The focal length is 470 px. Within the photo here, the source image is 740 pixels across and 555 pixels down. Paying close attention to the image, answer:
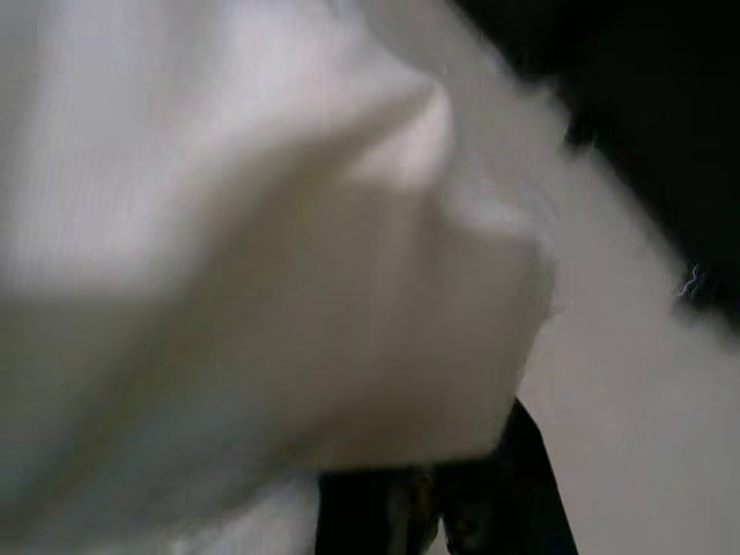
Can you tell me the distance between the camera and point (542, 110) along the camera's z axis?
0.822m

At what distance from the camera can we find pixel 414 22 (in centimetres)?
87.3

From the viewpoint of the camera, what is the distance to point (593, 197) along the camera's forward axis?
75.3 cm

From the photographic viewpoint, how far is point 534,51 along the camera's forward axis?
0.784 metres

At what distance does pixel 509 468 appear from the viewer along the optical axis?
64 mm
